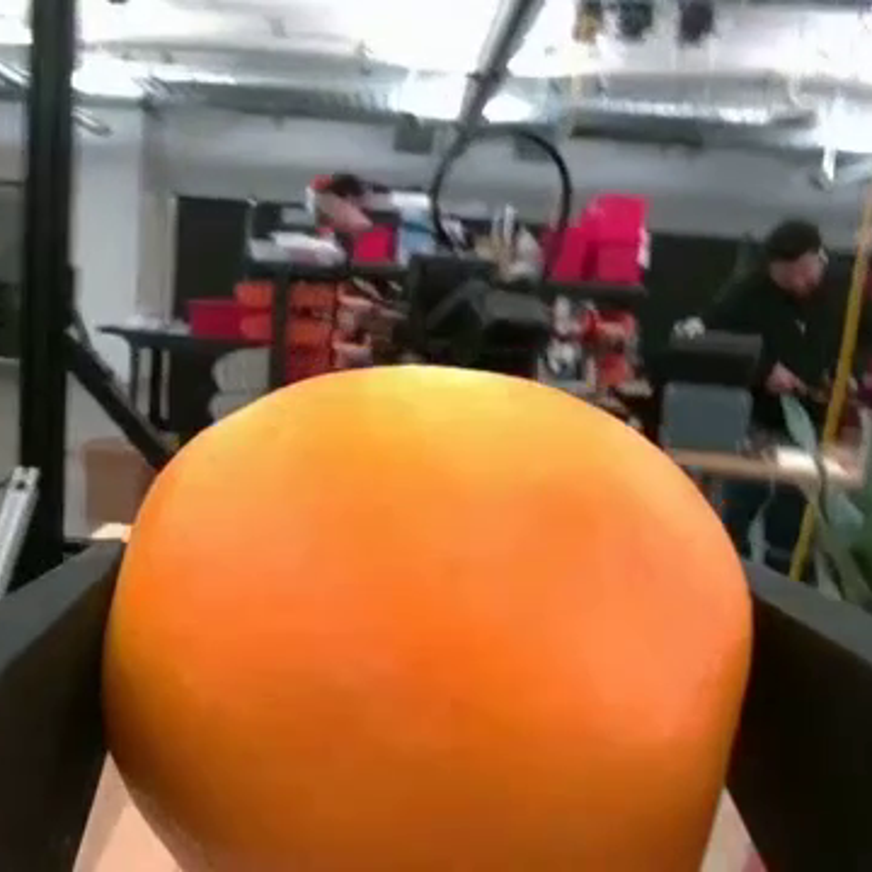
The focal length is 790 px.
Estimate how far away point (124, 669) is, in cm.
8.0
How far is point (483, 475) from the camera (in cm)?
7.5
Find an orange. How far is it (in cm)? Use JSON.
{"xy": [429, 638], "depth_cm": 6.9}
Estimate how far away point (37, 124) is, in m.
0.667
